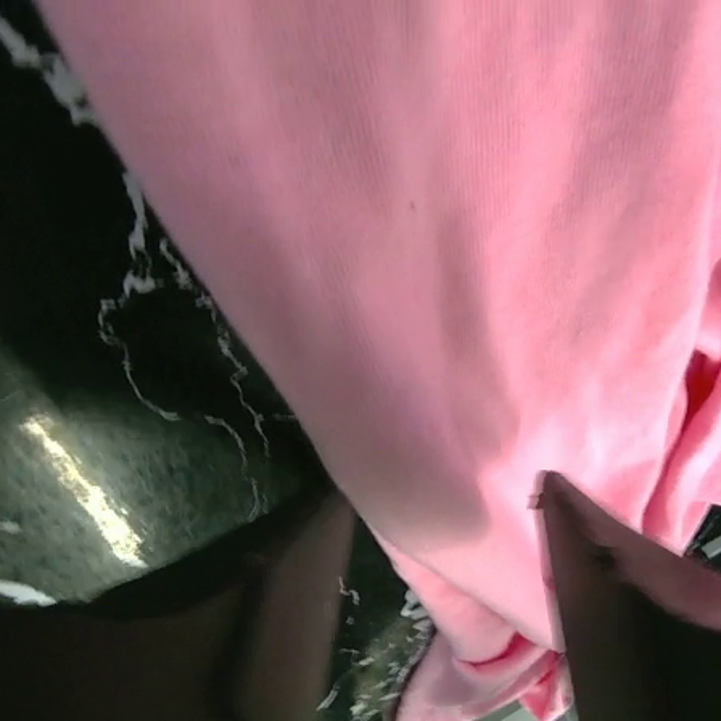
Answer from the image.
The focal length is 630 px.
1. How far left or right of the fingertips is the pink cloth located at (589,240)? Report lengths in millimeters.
From here, 27 millimeters right.
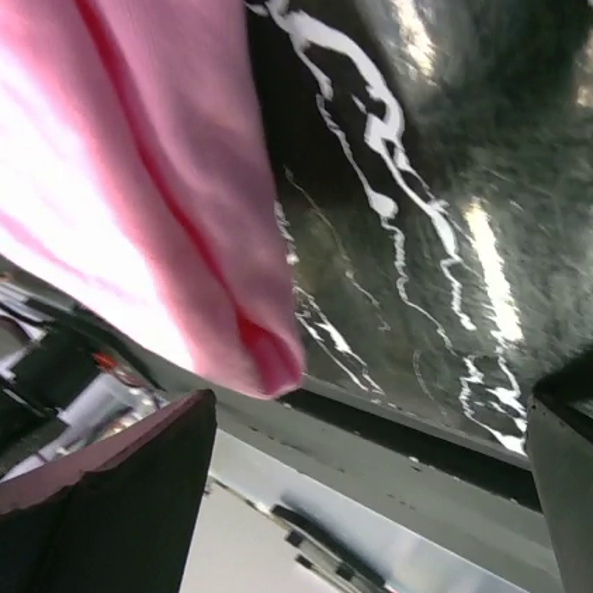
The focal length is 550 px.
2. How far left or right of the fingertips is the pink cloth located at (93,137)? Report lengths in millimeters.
From here, 47 millimeters left.
